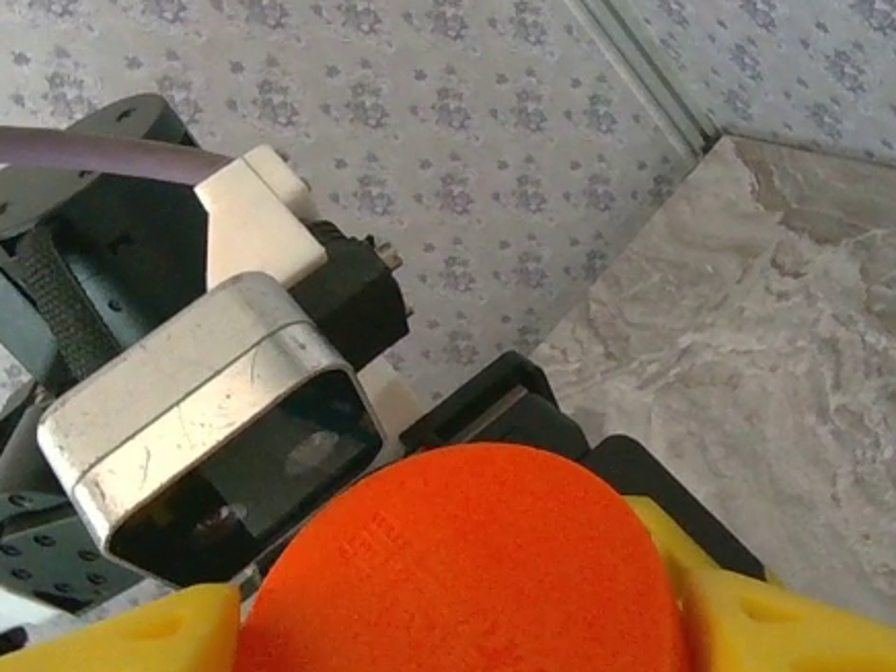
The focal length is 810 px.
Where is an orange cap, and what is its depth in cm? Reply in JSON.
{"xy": [463, 642], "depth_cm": 8.1}
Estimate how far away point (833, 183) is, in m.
0.70
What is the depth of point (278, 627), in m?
0.09
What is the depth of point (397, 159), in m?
0.80
